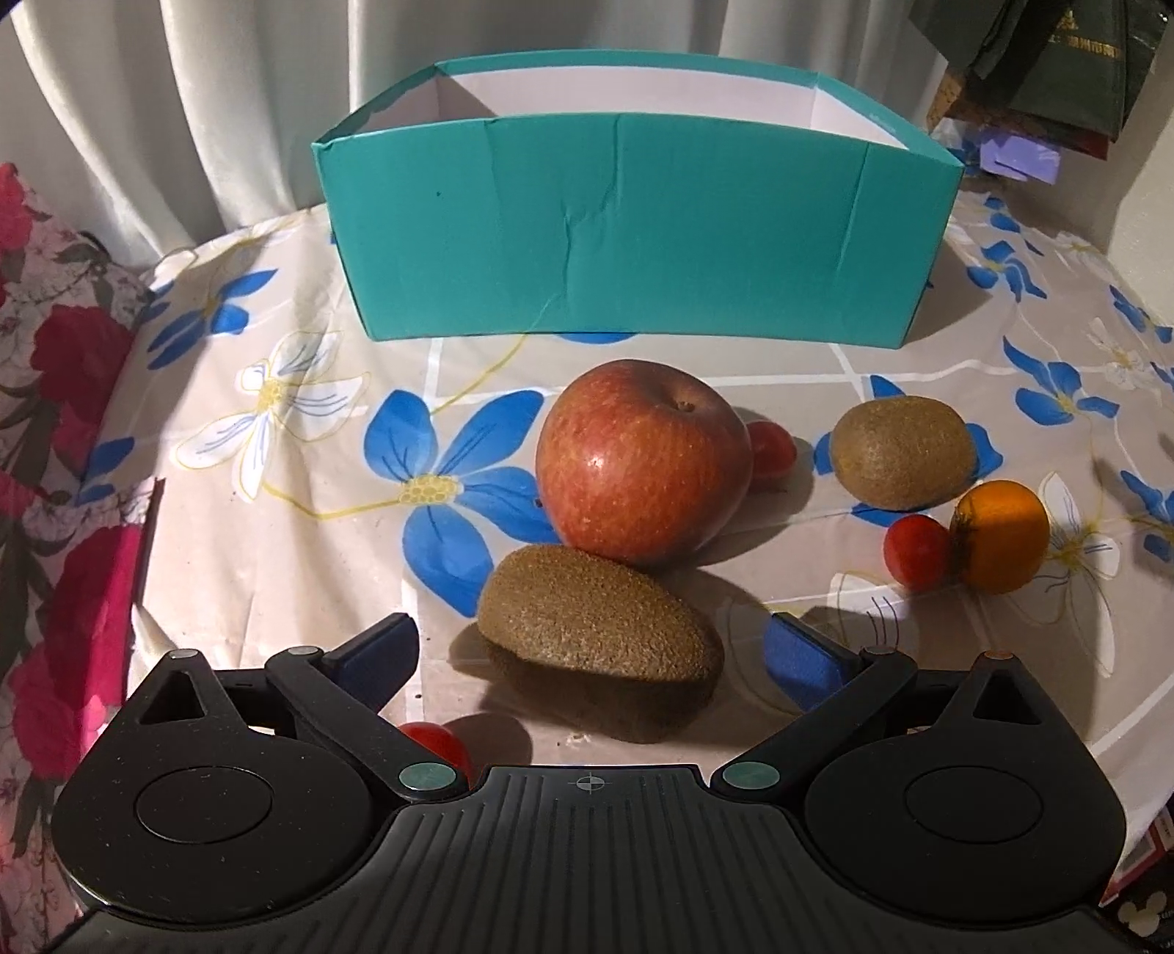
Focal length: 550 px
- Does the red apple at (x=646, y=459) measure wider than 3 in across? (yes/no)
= No.
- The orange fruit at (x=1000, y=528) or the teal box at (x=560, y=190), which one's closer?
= orange fruit
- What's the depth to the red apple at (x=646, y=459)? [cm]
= 14.2
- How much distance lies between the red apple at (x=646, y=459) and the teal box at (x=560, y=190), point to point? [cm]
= 12.6
